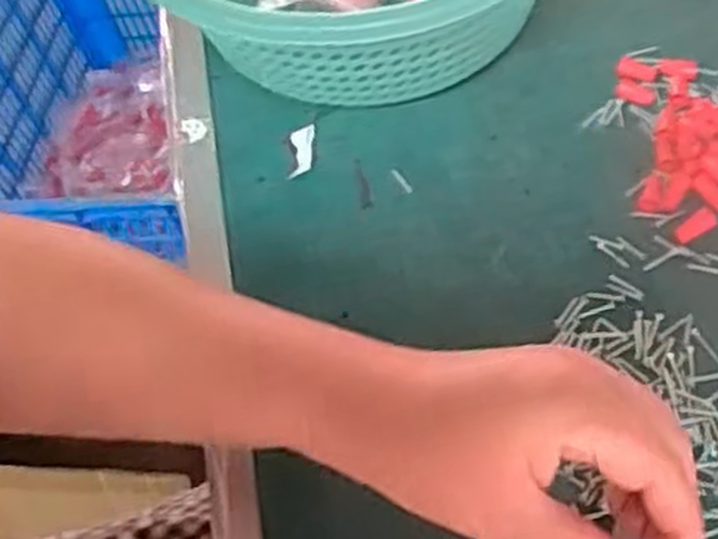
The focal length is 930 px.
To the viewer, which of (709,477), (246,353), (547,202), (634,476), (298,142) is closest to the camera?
(634,476)

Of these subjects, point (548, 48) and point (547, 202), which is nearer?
point (547, 202)

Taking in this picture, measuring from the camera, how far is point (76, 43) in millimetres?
1712

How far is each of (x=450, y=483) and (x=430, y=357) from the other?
4.5 centimetres

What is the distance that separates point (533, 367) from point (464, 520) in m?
0.054

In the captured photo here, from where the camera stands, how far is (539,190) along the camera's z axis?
51.6 centimetres

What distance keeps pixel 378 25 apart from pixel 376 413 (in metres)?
0.217

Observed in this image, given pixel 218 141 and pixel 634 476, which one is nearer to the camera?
pixel 634 476

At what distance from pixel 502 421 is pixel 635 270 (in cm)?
19.8

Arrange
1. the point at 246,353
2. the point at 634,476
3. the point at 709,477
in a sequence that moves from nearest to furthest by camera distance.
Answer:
the point at 634,476
the point at 246,353
the point at 709,477

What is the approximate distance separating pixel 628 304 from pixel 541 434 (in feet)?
0.593

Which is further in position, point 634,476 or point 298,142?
point 298,142

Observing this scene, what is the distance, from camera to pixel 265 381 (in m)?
0.351

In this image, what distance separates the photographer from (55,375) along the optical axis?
0.375 m

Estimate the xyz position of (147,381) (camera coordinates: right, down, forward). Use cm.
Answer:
(-7.4, 3.9, 36.9)

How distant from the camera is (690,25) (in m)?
0.559

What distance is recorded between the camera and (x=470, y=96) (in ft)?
1.865

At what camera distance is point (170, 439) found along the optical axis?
376 mm

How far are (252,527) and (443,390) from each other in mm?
152

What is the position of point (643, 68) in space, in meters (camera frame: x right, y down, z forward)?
(0.172, -0.121, 0.539)

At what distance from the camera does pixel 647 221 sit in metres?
0.488

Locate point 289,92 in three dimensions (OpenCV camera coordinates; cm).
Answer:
(-4.0, -10.5, 56.1)

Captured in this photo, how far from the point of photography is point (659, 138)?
1.687 feet
